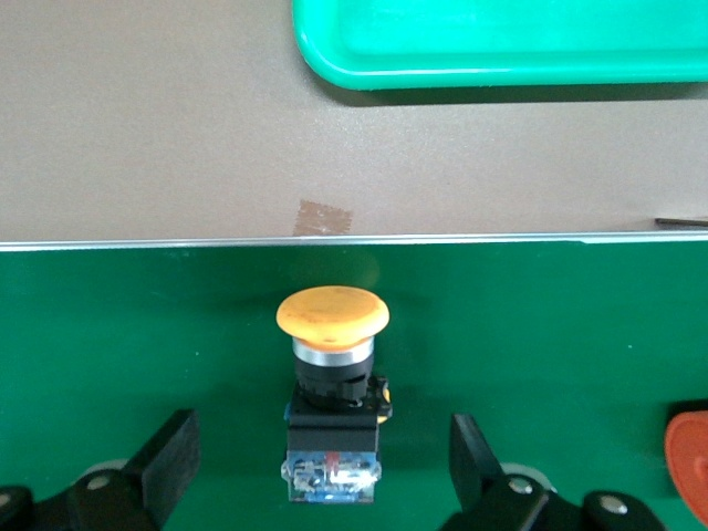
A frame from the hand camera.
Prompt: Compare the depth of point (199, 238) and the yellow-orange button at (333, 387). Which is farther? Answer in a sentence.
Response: From the camera's viewpoint, the farther of point (199, 238) and the yellow-orange button at (333, 387) is point (199, 238).

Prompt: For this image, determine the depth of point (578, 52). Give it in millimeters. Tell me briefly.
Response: The distance from the camera to point (578, 52) is 216 mm.

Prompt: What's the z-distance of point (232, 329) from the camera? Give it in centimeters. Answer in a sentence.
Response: Relative to the camera, point (232, 329) sits at a depth of 17.0 cm.

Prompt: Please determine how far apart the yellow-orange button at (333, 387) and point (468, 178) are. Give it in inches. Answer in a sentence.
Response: distance from the yellow-orange button at (333, 387) to point (468, 178) is roughly 5.6 in

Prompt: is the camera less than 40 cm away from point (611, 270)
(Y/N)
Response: Y

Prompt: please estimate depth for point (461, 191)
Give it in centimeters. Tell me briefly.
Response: Looking through the camera, point (461, 191) is about 23.4 cm away.

